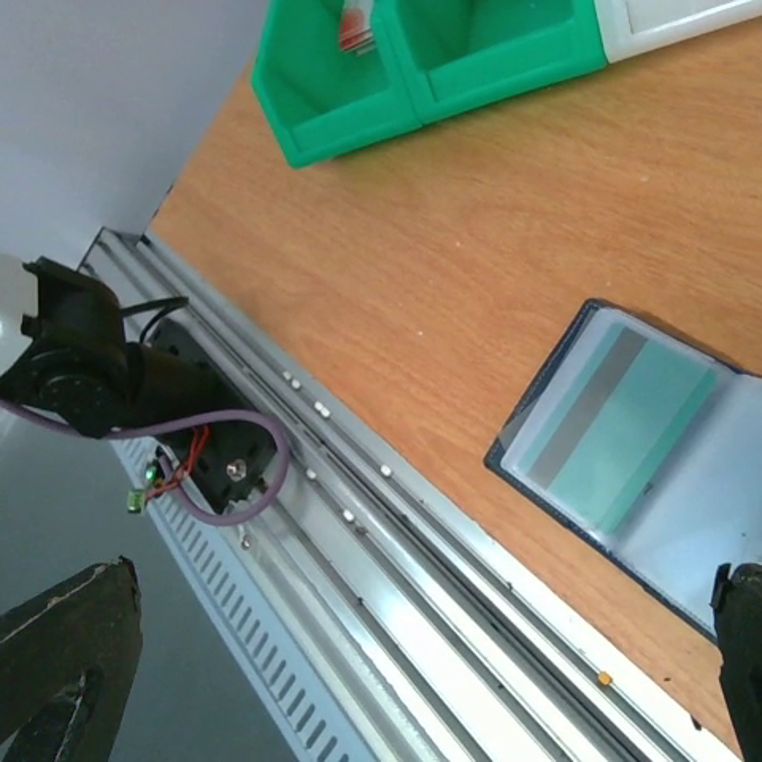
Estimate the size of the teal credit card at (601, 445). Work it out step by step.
Real size ≈ 8.7 cm
Edge pixels: (560, 505), (669, 348)
Size in the image = √((669 − 560)² + (505 − 348)²) = 191 px
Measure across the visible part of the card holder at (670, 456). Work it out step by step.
Real size ≈ 10.1 cm
Edge pixels: (655, 594), (759, 378)
Size in the image = √((759 − 655)² + (594 − 378)²) = 240 px
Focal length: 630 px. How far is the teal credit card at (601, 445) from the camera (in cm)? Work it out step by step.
Distance = focal length × real size / size in the image = 630 × 8.7 / 191 = 28.7 cm
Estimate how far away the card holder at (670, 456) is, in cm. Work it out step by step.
Distance = focal length × real size / size in the image = 630 × 10.1 / 240 = 26.5 cm
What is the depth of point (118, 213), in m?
0.684
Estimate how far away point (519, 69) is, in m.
0.354
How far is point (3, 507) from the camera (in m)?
0.618
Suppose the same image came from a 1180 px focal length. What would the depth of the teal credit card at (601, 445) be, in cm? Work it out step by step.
Distance = focal length × real size / size in the image = 1180 × 8.7 / 191 = 53.7 cm
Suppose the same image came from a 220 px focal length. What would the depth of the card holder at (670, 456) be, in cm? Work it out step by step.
Distance = focal length × real size / size in the image = 220 × 10.1 / 240 = 9.3 cm
